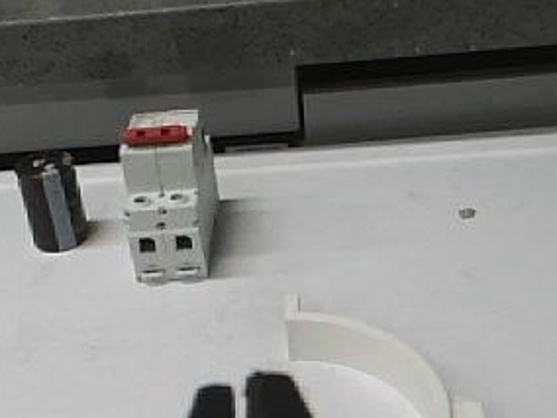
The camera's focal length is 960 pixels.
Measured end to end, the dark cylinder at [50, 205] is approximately two inches.
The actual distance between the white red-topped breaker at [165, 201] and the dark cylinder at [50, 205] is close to three inches.
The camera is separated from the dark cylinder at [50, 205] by nineteen inches.
